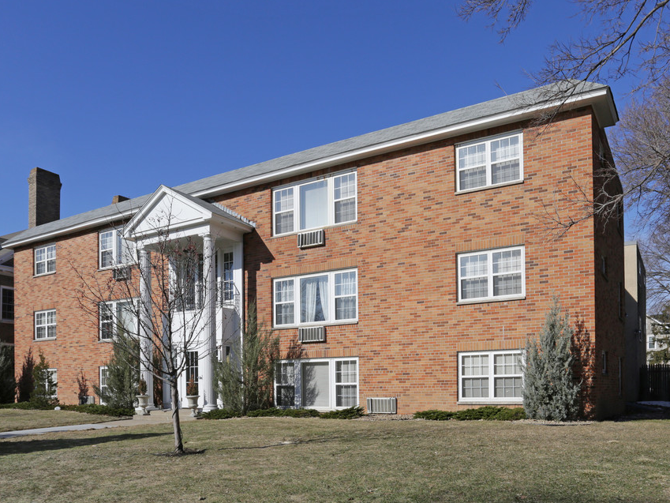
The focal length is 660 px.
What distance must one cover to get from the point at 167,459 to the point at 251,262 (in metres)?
11.3

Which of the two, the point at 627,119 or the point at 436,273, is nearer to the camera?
the point at 436,273

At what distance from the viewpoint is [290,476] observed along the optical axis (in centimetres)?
896

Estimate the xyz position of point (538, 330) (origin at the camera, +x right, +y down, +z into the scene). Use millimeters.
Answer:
(4903, 1900, 15855)

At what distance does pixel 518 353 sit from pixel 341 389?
5532mm

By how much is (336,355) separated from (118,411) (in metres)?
7.85

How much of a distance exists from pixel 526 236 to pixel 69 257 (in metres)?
19.7

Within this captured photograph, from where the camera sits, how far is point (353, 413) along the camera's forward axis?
17798mm

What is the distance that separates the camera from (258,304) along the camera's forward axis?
21.3 metres

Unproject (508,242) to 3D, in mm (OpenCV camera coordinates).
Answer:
(4367, -219, 16527)

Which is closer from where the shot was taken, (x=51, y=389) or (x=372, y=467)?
(x=372, y=467)

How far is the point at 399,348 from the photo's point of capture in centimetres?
1809

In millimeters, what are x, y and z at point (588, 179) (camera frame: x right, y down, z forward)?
(6028, -1710, 15621)

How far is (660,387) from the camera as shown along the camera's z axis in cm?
2891

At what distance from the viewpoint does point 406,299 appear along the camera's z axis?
18.1 m

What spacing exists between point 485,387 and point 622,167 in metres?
10.8

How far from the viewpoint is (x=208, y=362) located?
70.4 ft

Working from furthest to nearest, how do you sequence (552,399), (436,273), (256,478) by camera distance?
(436,273), (552,399), (256,478)

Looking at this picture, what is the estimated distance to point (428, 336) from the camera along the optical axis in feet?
57.7

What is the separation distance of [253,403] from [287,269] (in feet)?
13.9

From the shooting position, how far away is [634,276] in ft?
108

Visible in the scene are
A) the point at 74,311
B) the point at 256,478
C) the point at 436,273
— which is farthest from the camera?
the point at 74,311
